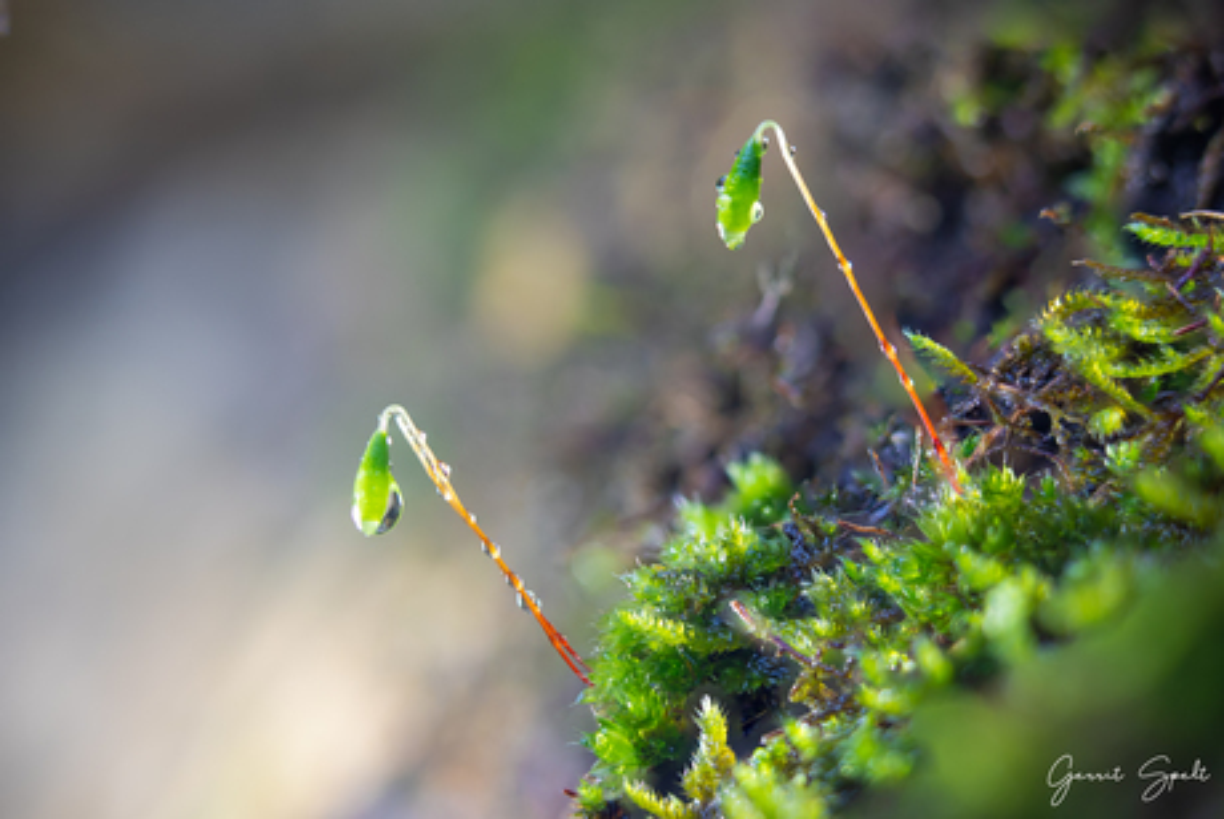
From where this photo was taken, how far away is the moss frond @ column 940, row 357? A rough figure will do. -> 2 cm
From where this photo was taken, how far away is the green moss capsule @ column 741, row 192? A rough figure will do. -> 2 cm
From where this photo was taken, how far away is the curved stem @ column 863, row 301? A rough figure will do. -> 2 cm
